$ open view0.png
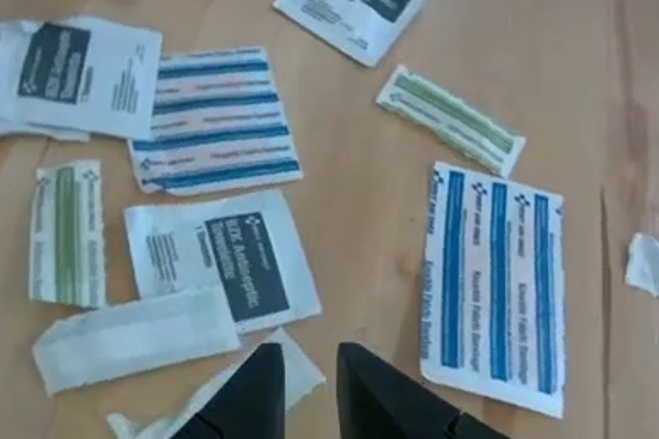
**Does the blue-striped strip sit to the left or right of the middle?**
right

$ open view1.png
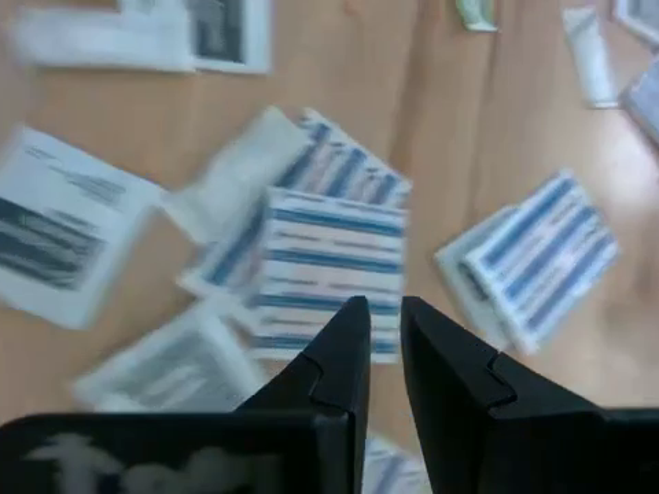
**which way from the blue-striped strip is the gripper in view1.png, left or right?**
left

